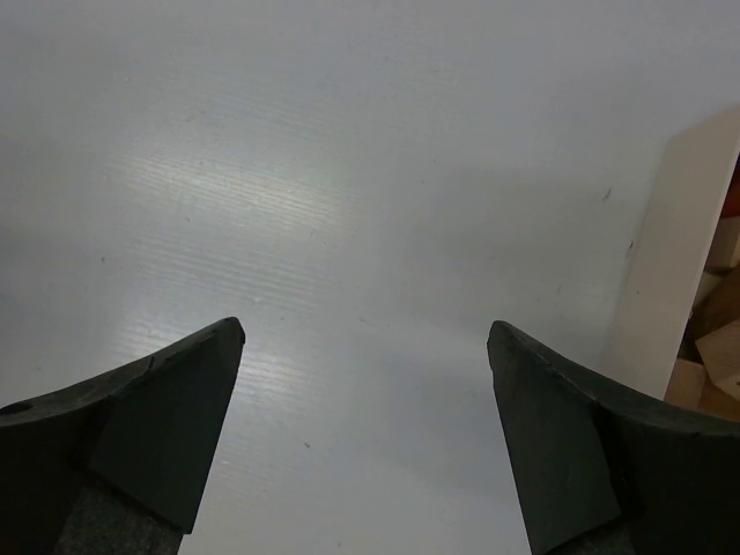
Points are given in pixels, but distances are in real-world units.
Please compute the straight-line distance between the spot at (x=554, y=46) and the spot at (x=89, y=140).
About 31.1 centimeters.
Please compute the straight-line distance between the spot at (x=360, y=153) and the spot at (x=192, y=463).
About 22.2 centimeters.
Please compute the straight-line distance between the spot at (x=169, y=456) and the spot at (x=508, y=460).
About 24.2 centimeters.
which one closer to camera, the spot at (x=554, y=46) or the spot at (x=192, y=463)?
It's the spot at (x=192, y=463).
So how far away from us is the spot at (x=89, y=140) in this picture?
30.3 centimeters, roughly.
